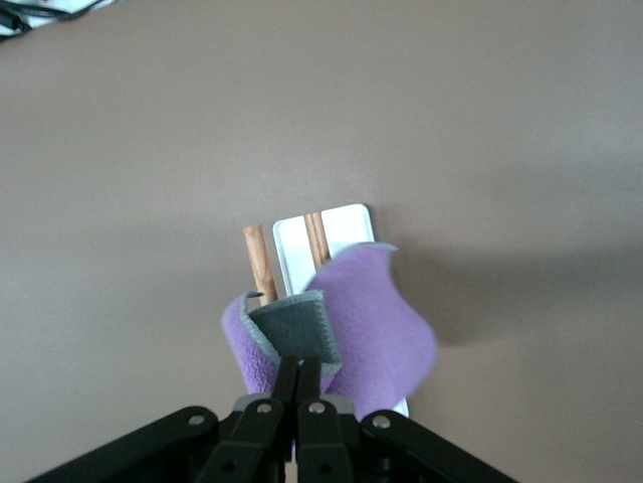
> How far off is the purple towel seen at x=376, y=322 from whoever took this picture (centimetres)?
Roughly 21.2 centimetres from the viewpoint.
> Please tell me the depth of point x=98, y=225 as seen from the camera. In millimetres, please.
About 490 millimetres.
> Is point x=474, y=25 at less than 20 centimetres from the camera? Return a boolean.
false
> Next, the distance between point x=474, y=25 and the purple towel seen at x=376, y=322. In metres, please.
Approximately 0.293 metres.
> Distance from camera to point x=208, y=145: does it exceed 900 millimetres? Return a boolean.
false
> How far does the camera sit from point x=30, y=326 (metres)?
About 0.545 metres from the camera.
